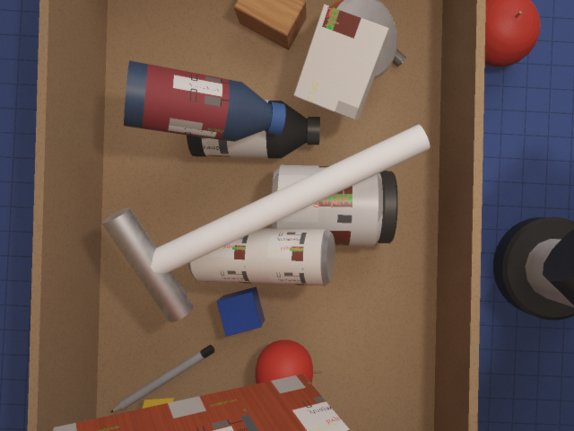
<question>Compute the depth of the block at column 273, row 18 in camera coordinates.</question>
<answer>About 0.499 m</answer>
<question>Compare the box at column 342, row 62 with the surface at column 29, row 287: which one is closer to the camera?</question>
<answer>The box at column 342, row 62</answer>
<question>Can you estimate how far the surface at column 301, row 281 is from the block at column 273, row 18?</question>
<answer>About 0.277 m</answer>
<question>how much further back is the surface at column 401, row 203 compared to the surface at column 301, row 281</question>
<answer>About 0.104 m</answer>
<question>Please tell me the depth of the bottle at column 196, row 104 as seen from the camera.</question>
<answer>About 0.416 m</answer>
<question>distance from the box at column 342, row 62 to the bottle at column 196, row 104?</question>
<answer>About 0.140 m</answer>
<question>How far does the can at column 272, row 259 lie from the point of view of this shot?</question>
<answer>About 0.428 m</answer>
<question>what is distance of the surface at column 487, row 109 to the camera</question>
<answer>About 0.533 m</answer>
